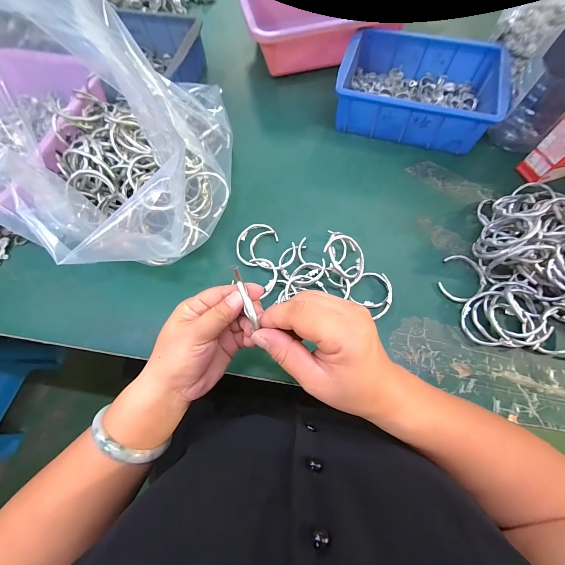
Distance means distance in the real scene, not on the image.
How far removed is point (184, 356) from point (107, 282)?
230 millimetres

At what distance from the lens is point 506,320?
13.19 inches

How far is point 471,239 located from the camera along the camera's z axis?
0.376 m

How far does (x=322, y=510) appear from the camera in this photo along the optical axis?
0.510 feet

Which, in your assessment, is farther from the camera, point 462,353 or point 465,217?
point 465,217

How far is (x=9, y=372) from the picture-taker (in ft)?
2.829

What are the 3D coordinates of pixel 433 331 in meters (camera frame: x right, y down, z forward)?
(0.187, 0.061, 0.331)

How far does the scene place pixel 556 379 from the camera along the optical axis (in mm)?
307

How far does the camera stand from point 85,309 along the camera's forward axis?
1.172 feet

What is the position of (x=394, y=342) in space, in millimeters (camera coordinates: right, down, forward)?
(137, 74, 328)

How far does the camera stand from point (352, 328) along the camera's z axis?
0.165m

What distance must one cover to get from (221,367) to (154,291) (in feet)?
0.611

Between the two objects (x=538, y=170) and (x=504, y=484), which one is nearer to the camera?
(x=504, y=484)

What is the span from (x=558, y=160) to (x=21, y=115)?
818mm

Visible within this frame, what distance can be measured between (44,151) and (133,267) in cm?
19.0

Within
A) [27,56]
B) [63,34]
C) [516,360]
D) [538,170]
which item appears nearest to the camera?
[63,34]

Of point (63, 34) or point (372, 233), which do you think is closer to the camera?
point (63, 34)

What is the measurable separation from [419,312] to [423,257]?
80 mm

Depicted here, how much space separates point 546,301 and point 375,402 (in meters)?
0.308

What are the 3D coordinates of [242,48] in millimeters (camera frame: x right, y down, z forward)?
(-84, -489, 558)

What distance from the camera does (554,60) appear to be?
36.4cm

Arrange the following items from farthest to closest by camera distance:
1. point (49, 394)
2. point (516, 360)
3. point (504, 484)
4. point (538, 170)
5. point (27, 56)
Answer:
point (49, 394)
point (27, 56)
point (538, 170)
point (516, 360)
point (504, 484)

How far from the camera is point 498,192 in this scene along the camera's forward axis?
40.0cm
